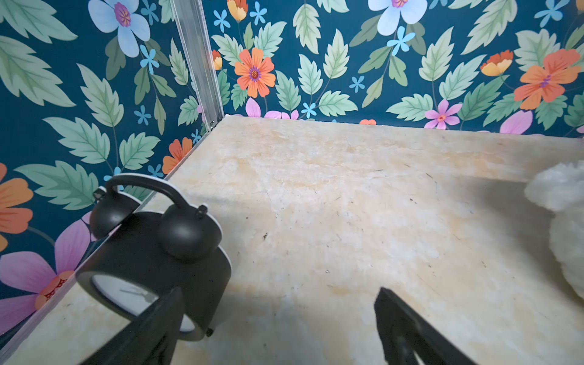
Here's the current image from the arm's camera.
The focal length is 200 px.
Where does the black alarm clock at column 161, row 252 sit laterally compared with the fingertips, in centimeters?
7.2 to the left
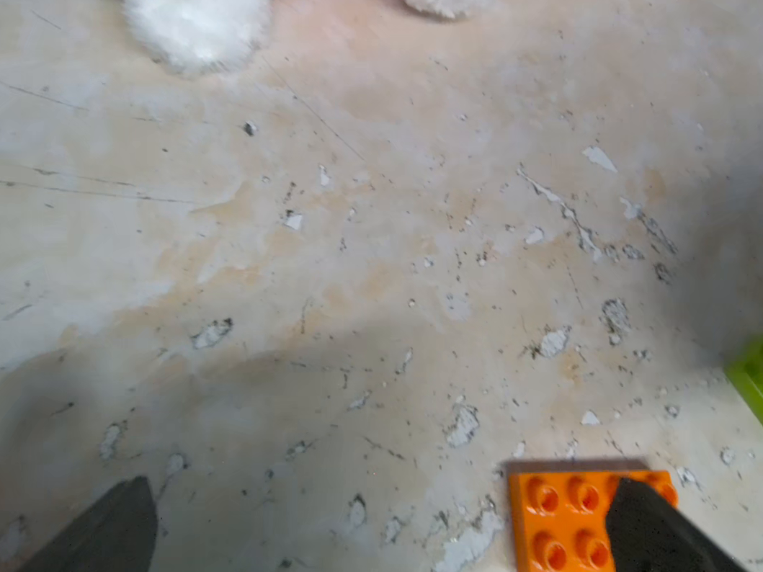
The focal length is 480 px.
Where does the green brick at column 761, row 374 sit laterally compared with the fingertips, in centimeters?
16.2 to the right
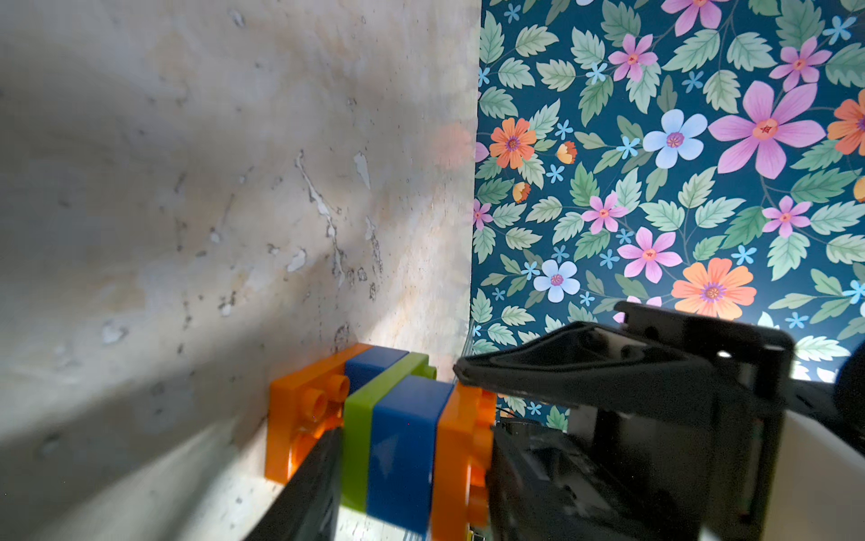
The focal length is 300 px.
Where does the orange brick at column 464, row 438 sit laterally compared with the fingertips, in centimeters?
1.2 to the right
